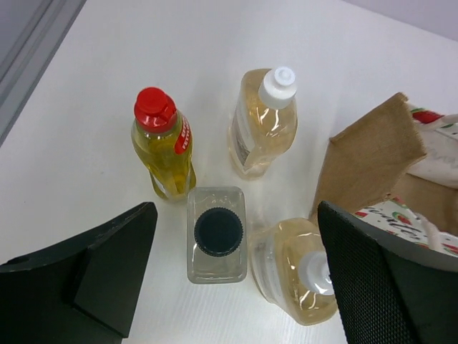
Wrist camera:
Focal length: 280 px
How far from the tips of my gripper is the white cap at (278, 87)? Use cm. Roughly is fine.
Close to 13 cm.
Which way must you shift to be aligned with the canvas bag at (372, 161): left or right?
Should be right.
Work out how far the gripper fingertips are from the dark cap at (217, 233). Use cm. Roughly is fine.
6 cm from the fingertips.
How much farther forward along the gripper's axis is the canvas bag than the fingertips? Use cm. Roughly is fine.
Close to 13 cm.
